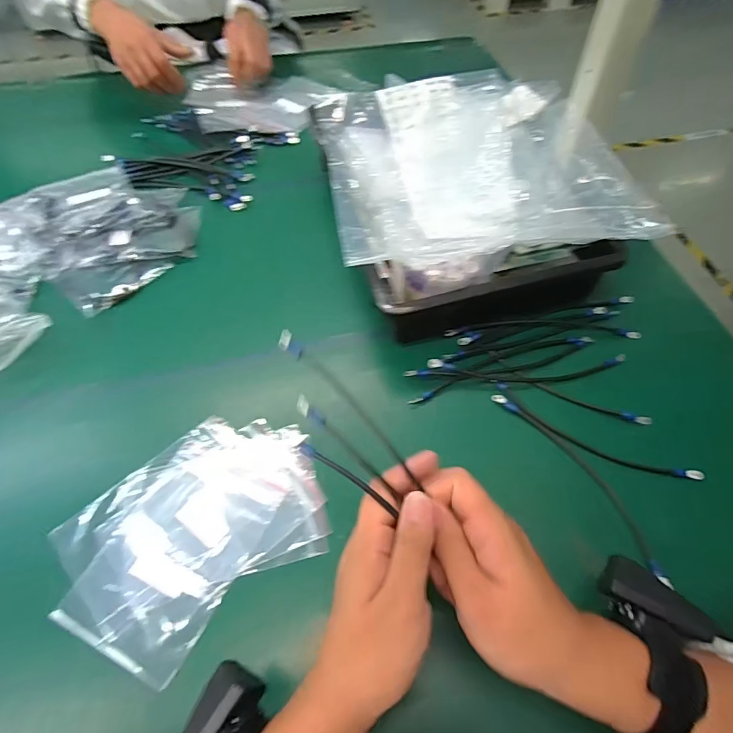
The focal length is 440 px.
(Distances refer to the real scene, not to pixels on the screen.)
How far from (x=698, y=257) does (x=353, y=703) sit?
6.118 ft

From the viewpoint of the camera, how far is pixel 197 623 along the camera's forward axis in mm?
369

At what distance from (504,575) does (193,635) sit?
0.855 feet

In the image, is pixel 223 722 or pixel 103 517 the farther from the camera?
pixel 103 517

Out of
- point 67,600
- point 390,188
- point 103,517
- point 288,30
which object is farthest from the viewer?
point 288,30

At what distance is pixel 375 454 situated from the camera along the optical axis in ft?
1.062

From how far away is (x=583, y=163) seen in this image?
0.509 meters

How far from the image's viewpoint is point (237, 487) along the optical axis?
0.432 meters

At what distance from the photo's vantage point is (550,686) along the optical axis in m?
0.249

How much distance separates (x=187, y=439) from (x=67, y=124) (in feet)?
2.799

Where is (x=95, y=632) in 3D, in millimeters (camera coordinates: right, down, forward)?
(-220, 218, 376)

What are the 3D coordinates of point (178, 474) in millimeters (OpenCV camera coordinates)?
(-182, 107, 447)

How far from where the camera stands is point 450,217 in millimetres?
515

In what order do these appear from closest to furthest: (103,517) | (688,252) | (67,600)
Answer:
(67,600), (103,517), (688,252)

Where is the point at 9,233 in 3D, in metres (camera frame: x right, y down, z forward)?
(-0.464, -0.175, 0.610)

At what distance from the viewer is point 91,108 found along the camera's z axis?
96.1 cm

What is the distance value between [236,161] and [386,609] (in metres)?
0.701

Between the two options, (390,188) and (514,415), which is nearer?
(514,415)

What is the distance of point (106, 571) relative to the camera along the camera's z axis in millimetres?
402

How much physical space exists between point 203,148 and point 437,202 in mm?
439

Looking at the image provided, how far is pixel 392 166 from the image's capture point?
0.587 metres

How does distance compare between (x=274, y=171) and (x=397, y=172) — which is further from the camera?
(x=274, y=171)

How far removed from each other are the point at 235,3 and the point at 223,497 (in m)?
0.891
